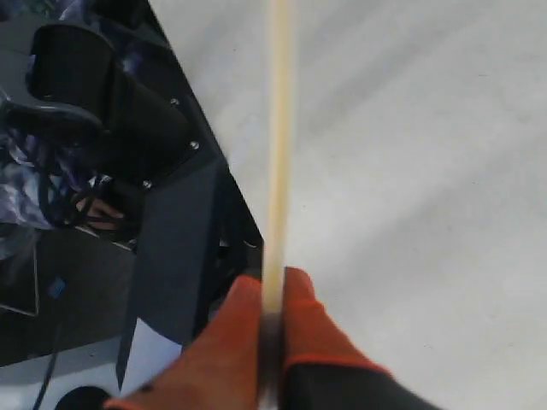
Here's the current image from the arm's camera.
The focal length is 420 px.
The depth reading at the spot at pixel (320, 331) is eighty-two millimetres.
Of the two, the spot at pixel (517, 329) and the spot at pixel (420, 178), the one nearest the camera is the spot at pixel (517, 329).
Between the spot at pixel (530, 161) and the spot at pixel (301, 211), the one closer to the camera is the spot at pixel (530, 161).
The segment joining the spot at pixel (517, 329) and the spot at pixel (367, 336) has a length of one hundred one millimetres.
